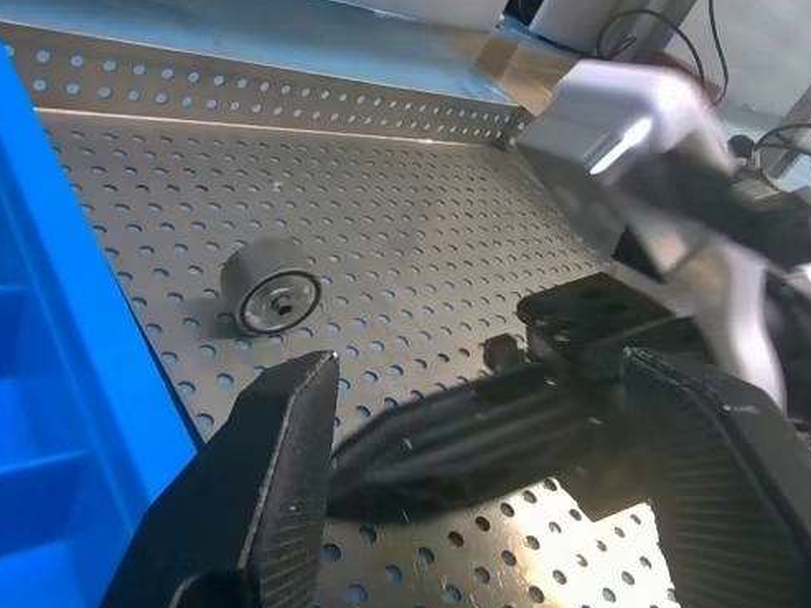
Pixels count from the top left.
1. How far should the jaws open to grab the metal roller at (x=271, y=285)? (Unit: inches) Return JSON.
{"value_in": 1.3}
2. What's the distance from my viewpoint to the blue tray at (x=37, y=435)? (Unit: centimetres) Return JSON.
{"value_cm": 17.6}
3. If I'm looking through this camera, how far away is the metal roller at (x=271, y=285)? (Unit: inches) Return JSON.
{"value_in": 9.9}
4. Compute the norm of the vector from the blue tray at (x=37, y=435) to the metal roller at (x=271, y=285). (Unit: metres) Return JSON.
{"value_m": 0.100}
